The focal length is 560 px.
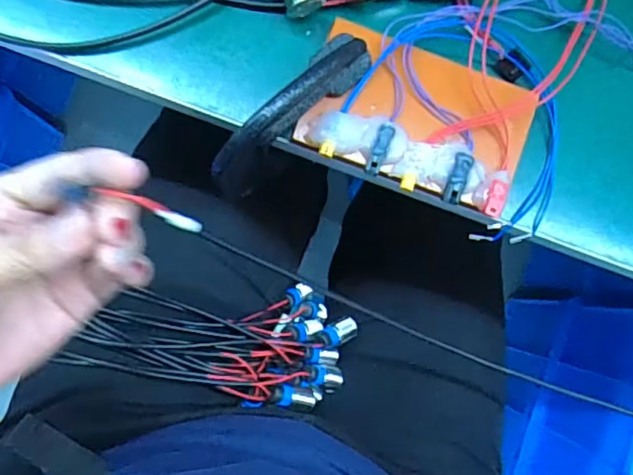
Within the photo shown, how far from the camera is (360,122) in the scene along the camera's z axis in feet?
0.938

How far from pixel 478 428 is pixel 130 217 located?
1.102 ft

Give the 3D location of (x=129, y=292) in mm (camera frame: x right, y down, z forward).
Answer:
(-134, 40, 397)

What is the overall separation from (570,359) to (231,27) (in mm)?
710

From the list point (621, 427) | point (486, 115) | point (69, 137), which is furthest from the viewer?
point (69, 137)

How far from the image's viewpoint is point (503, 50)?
0.301 meters

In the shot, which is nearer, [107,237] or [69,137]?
[107,237]

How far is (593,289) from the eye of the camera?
2.614ft

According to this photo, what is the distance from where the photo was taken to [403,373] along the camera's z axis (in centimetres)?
44.3

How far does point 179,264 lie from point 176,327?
46mm

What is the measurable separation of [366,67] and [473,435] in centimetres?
30.3

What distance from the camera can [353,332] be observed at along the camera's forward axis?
465mm

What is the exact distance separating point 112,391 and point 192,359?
59 millimetres

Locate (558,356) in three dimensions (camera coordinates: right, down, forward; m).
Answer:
(0.361, 0.178, 0.831)

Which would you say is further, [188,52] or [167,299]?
[167,299]

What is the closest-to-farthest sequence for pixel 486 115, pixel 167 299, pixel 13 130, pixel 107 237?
1. pixel 107 237
2. pixel 486 115
3. pixel 167 299
4. pixel 13 130

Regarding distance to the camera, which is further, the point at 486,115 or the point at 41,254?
the point at 486,115

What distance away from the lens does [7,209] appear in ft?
0.807

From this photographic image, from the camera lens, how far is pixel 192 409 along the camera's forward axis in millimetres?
410

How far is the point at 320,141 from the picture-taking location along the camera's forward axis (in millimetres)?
283

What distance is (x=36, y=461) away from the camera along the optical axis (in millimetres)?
351

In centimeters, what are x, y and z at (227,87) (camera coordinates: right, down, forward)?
(-4.7, -8.0, 29.7)

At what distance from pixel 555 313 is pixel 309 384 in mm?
568
